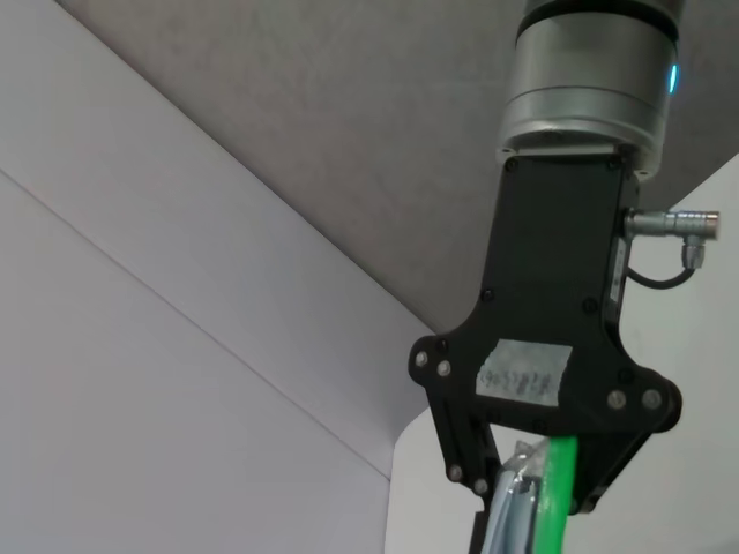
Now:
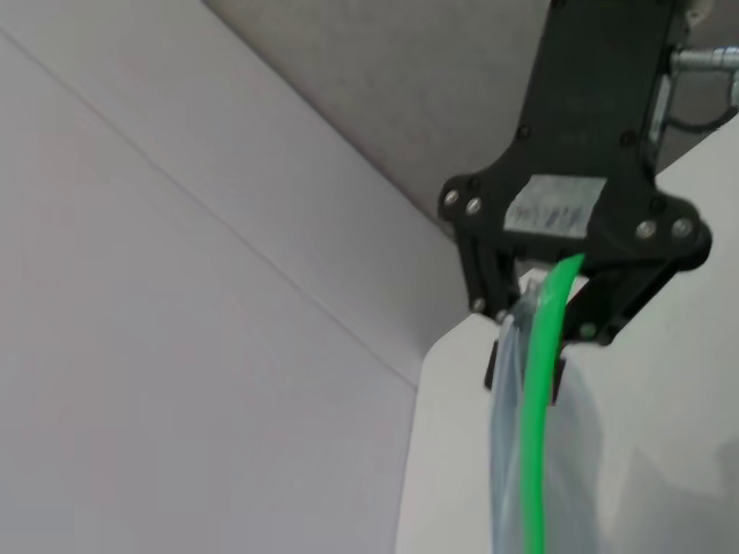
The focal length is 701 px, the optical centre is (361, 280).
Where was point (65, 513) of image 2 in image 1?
out of view
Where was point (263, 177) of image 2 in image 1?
[225, 265]
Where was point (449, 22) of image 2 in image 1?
[405, 108]
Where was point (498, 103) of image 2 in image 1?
[456, 183]
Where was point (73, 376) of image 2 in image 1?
[24, 496]
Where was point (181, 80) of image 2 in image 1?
[140, 172]
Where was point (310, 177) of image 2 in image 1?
[273, 262]
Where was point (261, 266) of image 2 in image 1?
[224, 358]
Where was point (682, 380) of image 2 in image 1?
[658, 470]
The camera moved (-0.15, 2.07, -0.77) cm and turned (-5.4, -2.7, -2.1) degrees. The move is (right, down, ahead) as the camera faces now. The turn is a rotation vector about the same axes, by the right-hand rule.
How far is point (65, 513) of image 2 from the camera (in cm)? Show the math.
Same point in image 1: out of view, so can't triangulate
Estimated depth ≈ 40.9 cm
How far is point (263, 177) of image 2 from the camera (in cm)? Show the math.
Same point in image 1: (225, 265)
Lens distortion: small
With the camera's turn undone = (225, 265) rotated by (5.4, 2.7, 2.1) degrees = (260, 195)
Disparity in y = 195 − 177 = 18 px
Pixels from centre = 195 − 280 = -85 px
Depth = (focal length × move down − pixels from centre × move ahead) ÷ disparity = (701 × 2.07 − (-85) × (-0.77)) ÷ 18 = (1451.07 − 65.45) ÷ 18 = 1385.62 ÷ 18 = 77.0 cm
